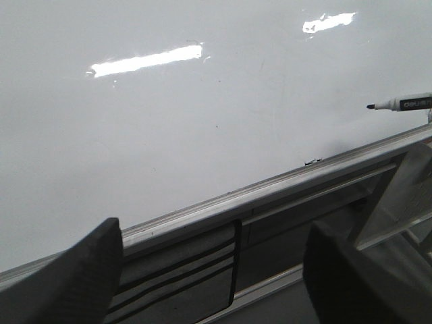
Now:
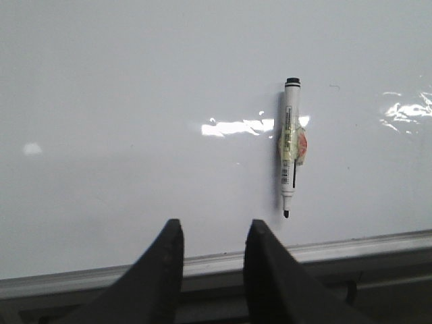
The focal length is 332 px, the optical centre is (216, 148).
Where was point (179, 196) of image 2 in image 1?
[28, 190]
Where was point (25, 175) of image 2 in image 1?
out of view
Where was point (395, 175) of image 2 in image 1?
[261, 125]
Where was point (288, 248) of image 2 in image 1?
[167, 215]
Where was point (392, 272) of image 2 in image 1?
[270, 205]
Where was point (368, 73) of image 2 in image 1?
[226, 21]
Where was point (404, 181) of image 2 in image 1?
[269, 130]
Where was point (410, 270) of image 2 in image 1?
[285, 200]
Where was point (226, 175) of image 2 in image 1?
[83, 155]
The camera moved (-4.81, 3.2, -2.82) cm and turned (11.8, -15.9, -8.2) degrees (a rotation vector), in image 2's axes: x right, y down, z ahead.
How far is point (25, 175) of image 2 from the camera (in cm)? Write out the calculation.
In image 1: out of view, so can't triangulate
Depth ≈ 33.4 cm
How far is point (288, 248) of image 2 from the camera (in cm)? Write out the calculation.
In image 1: (167, 215)
Lens distortion: small
With the camera's turn undone = (167, 215) rotated by (-11.8, 15.9, 8.2) degrees = (245, 288)
Disparity in x = 245 − 288 = -43 px
Pixels from centre = 245 − 216 = 29 px
Depth = (focal length × move right − pixels from centre × move ahead) ÷ disparity = (332 × (-4.81) − 29 × (-2.82)) ÷ (-43) = (-1596.92 − (-81.78)) ÷ (-43) = -1515.14 ÷ (-43) = 35.2 cm
